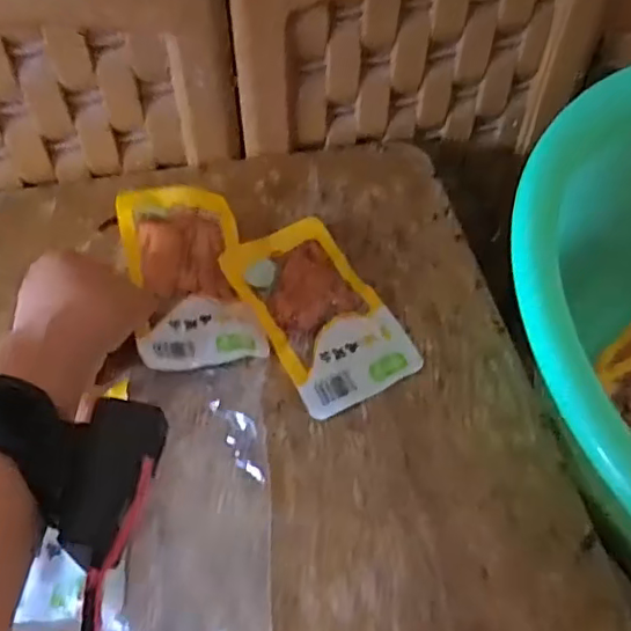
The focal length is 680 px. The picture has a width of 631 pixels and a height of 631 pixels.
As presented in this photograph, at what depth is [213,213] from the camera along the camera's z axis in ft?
1.610

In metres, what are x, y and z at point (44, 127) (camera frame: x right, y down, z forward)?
(-0.199, -0.138, 0.502)

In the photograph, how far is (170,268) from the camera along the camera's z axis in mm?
459

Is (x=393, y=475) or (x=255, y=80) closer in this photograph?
(x=393, y=475)

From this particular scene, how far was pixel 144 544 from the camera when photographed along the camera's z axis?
0.372 metres

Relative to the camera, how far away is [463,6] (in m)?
0.493

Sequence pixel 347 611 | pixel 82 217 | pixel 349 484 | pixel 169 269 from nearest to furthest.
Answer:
pixel 347 611 → pixel 349 484 → pixel 169 269 → pixel 82 217

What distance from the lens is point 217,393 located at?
42.5 centimetres

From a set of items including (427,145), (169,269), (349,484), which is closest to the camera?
(349,484)

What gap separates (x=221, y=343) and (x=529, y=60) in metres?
0.336

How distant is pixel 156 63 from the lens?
48.0cm

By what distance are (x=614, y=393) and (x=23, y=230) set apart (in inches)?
18.49

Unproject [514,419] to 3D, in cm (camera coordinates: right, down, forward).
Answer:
(12.2, 6.4, 41.9)

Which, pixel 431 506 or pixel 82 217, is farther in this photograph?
pixel 82 217

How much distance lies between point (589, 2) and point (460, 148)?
15.4cm

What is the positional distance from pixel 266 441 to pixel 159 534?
79mm

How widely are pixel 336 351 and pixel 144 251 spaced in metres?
0.145

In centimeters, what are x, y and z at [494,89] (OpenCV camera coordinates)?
(14.7, -18.5, 56.0)

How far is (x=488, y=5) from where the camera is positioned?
0.496 meters

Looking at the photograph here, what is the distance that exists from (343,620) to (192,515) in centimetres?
9.9

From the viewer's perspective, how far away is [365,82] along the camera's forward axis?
0.531m

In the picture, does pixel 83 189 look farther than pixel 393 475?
Yes

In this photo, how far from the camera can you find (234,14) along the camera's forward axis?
1.508 feet
